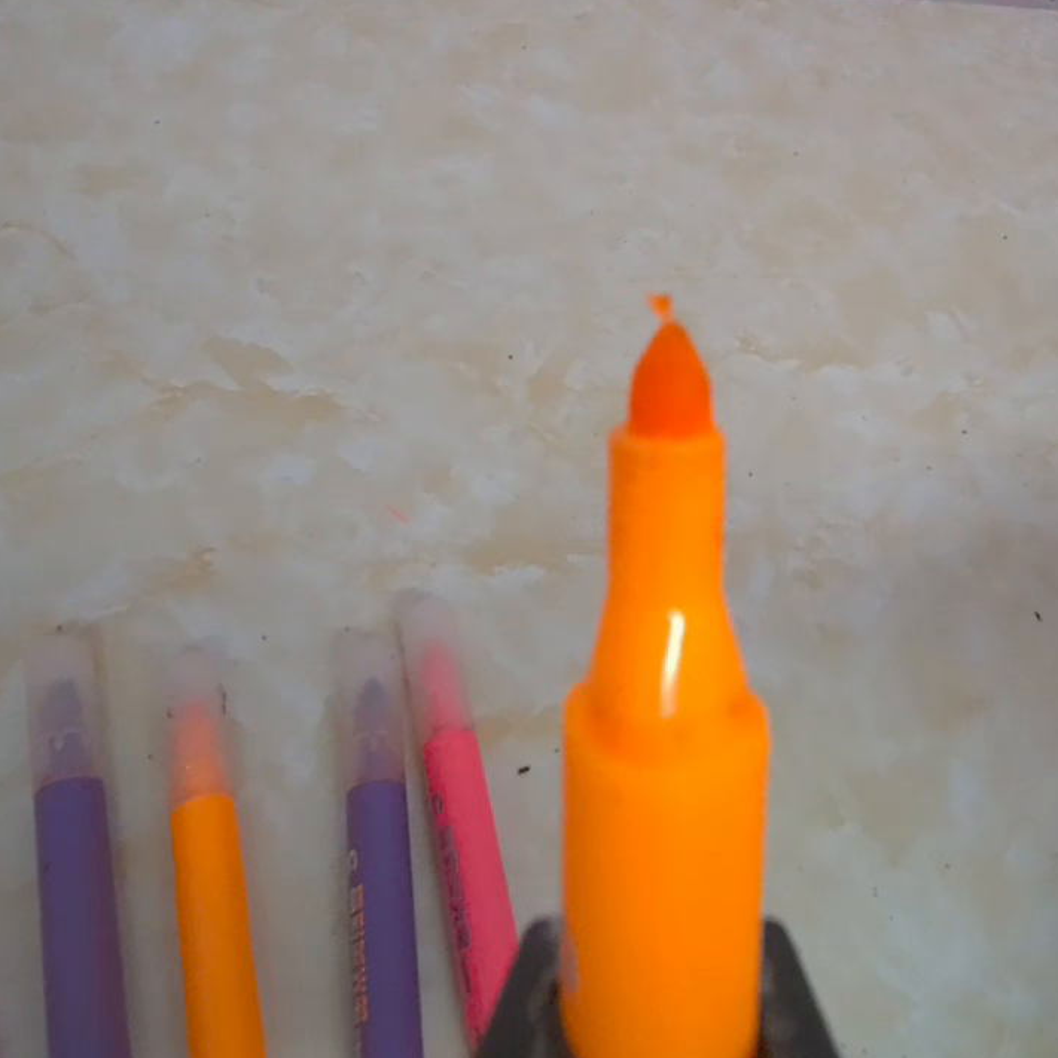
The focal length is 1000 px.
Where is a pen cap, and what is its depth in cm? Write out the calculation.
Location: (66, 659)
Endpoints: (59, 630), (65, 777)
Span in the image = sqrt((65 - 59)^2 + (777 - 630)^2) = 147 px
Real span: about 3.7 cm
Distance = focal length * real span / span in the image = 1000 * 3.7 / 147 = 25.2 cm
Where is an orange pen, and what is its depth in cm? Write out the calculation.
Location: (671, 740)
Endpoints: (565, 799), (766, 801)
Span in the image = sqrt((766 - 565)^2 + (801 - 799)^2) = 201 px
Real span: about 1.4 cm
Distance = focal length * real span / span in the image = 1000 * 1.4 / 201 = 7.0 cm
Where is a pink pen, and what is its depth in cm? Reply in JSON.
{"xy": [463, 822], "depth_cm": 25.3}
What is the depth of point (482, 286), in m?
0.367
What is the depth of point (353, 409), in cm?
32.6
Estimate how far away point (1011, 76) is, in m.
0.520
